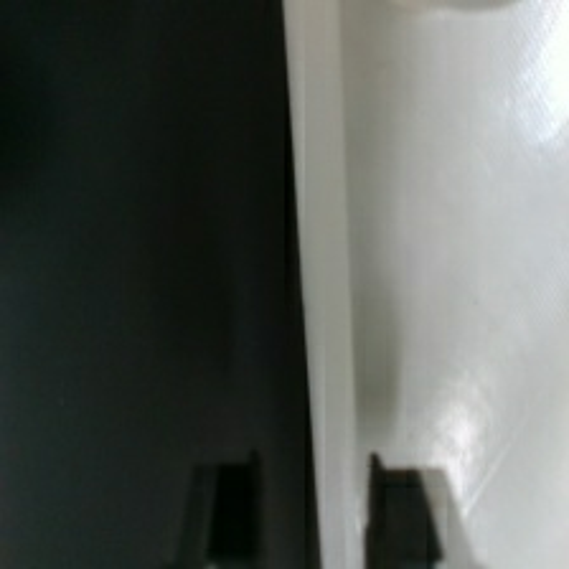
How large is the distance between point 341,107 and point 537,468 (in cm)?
6.4

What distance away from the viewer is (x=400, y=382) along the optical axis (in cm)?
8.4

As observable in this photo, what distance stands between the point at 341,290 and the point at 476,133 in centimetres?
3.7

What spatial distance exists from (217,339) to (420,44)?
2.30 inches

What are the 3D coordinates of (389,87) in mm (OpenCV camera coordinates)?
(18, -20, 73)

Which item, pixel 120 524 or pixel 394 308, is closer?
pixel 394 308

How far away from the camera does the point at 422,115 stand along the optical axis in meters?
0.08

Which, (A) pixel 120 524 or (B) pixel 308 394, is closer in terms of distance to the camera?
(B) pixel 308 394

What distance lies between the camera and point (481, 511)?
0.09 metres

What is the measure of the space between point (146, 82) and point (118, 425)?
0.05 m

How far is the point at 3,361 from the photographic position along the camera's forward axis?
9.7 centimetres

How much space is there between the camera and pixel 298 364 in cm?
8.3

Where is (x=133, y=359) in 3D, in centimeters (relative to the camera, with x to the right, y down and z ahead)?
(-3.8, 1.1, 9.7)

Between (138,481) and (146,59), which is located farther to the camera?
(138,481)

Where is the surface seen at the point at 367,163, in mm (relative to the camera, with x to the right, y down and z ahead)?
(15, -12, 75)

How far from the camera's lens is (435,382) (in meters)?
0.08

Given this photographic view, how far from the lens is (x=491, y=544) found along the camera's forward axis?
0.09m

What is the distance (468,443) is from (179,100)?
0.07m

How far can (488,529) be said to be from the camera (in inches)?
3.59

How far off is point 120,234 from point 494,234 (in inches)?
3.20

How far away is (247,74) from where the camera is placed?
0.277 feet
